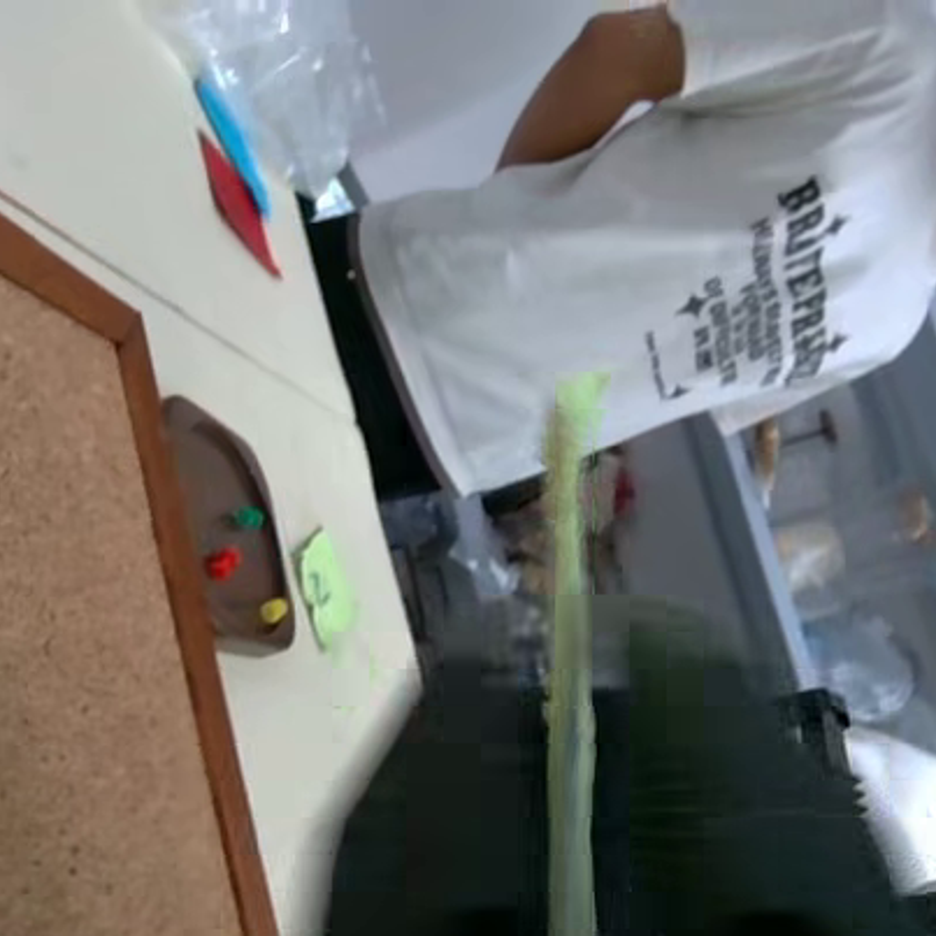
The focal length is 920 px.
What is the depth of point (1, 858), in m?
0.171
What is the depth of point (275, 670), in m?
0.358
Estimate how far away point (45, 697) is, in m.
0.199
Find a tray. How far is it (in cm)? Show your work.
Position in the image: (224, 530)
Edge pixels: (206, 414), (262, 654)
Apparent span = √((262 − 206)² + (654 − 414)²) = 246 px
Real span ≈ 9.2 cm
Depth = focal length × real span ÷ apparent span = 920 × 9.2 ÷ 246 = 34.4 cm
